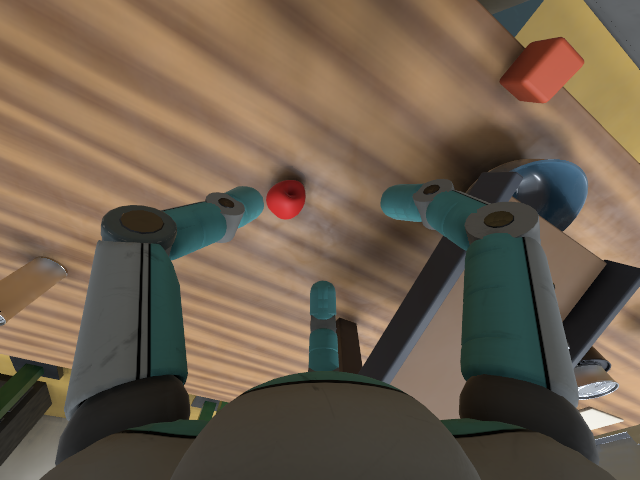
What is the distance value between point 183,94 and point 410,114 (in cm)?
23.0

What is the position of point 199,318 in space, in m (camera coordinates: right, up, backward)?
(-0.228, -0.149, -0.435)

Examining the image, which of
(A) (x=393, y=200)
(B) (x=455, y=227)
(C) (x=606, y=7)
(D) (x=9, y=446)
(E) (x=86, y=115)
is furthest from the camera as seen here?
(D) (x=9, y=446)

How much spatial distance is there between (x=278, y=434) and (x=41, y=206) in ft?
1.51

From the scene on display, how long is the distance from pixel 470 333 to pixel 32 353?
0.85m

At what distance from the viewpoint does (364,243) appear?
331 millimetres

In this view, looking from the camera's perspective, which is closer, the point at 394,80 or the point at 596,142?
the point at 394,80

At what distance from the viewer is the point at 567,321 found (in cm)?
24.8

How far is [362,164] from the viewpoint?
0.27 m

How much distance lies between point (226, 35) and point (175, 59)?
5.4 centimetres

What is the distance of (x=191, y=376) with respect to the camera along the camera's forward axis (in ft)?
1.86

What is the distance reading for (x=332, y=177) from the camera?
0.28 metres

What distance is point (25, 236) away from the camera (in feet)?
1.08

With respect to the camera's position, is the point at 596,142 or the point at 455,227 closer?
the point at 455,227

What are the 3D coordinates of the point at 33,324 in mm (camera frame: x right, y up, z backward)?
(-561, -166, -450)

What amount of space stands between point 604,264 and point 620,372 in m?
0.59

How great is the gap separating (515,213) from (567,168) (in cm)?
22.8

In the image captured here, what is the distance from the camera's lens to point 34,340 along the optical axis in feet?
1.58

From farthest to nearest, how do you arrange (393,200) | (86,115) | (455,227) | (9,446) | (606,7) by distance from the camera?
(9,446), (86,115), (606,7), (393,200), (455,227)

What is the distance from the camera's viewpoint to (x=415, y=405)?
31 millimetres

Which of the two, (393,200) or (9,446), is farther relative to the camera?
(9,446)

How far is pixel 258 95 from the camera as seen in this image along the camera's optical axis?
8.99 inches

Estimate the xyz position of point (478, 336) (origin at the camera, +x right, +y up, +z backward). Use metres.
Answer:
(0.043, -0.026, -0.062)
